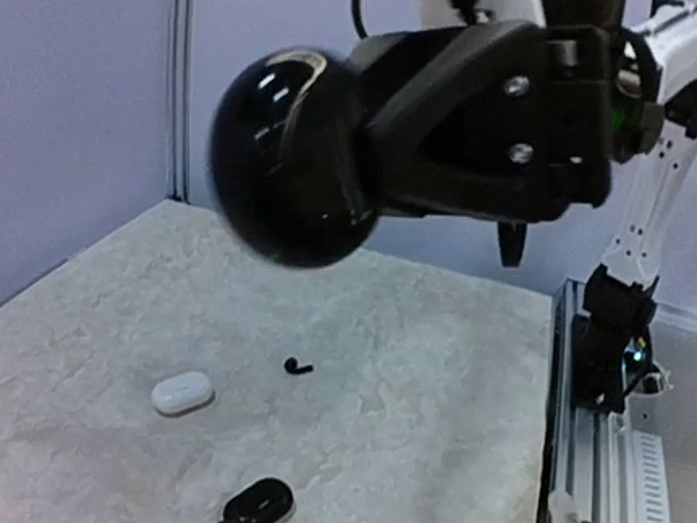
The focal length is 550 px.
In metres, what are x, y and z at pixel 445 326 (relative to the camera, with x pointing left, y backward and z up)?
(-0.128, -0.719, -0.086)

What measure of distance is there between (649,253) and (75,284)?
739 mm

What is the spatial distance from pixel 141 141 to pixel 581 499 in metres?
0.85

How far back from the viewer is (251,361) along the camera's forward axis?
2.048ft

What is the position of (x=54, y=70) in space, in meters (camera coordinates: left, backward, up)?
(0.416, -0.669, 0.264)

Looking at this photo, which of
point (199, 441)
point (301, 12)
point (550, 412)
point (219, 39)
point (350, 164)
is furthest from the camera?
point (219, 39)

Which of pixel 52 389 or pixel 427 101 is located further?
pixel 52 389

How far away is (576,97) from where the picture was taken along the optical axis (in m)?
0.15

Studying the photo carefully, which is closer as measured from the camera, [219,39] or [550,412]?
[550,412]

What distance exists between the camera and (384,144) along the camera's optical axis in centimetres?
10.9

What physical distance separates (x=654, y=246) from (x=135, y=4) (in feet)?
2.70

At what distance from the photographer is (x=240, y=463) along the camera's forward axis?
0.49 m

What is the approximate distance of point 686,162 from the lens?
18.78 inches

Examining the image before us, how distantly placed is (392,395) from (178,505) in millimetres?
262

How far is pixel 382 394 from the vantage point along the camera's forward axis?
0.59 metres

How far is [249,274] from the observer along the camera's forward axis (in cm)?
78.6

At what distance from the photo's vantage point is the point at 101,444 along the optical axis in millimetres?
488
